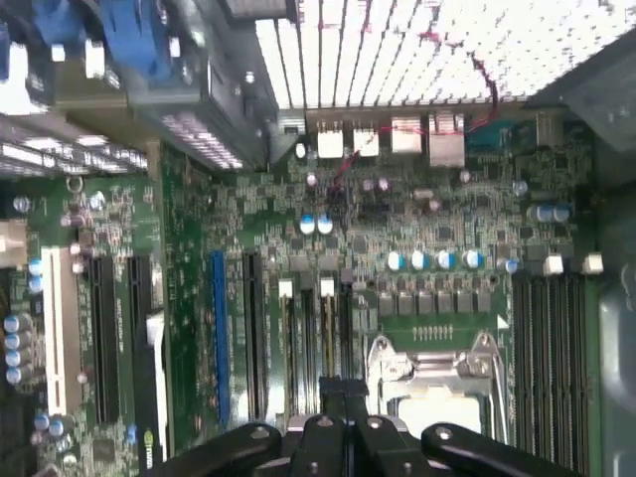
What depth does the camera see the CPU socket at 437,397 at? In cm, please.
20.7 cm
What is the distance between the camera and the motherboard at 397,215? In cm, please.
21.3 cm
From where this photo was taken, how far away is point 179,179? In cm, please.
15.8 cm
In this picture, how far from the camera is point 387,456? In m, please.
0.087 m
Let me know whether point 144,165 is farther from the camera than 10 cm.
yes
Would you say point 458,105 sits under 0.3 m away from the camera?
yes
